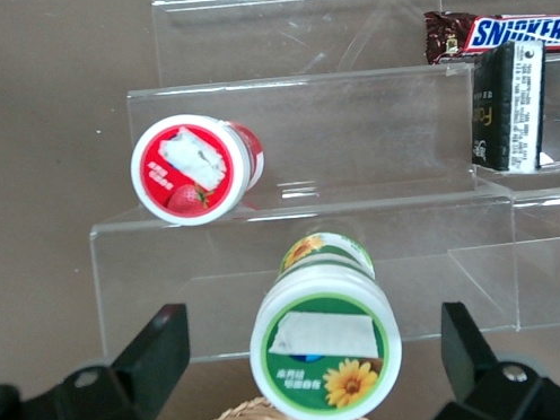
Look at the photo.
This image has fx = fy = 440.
tool tip to the wicker basket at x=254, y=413, distance please
Roughly is fine.
Answer:
10in.
